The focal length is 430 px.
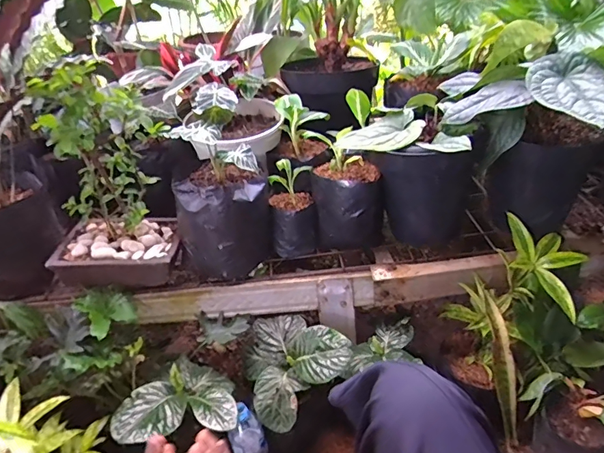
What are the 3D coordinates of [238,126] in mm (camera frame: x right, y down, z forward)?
(-154, -243, 1054)

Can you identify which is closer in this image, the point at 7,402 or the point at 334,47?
the point at 7,402

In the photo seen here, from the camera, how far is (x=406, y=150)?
0.808 meters

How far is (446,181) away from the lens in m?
0.856

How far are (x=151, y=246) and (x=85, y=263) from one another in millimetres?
119

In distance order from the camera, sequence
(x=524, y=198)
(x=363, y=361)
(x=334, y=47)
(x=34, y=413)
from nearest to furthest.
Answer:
1. (x=34, y=413)
2. (x=363, y=361)
3. (x=524, y=198)
4. (x=334, y=47)

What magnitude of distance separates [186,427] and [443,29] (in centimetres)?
144.6

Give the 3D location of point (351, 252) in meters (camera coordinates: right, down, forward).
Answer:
(0.108, 0.057, 0.942)

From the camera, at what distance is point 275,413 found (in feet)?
2.708

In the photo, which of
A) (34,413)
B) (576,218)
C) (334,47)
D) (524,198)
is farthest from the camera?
(576,218)

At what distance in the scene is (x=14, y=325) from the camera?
2.751 ft

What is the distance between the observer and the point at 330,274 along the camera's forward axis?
88.5 centimetres

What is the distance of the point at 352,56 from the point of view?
135.4cm

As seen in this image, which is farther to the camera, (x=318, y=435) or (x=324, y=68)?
(x=324, y=68)

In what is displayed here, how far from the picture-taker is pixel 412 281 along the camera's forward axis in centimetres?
88.1

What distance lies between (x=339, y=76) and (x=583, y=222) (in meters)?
1.128

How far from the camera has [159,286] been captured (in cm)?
89.0

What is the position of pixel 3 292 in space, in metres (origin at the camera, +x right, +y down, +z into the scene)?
(-0.589, 0.129, 0.875)

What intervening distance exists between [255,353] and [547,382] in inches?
23.35

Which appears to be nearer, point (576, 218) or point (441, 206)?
point (441, 206)

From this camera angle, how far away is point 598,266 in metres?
0.933

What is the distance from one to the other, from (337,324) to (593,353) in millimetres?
520

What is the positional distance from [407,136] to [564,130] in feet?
1.119
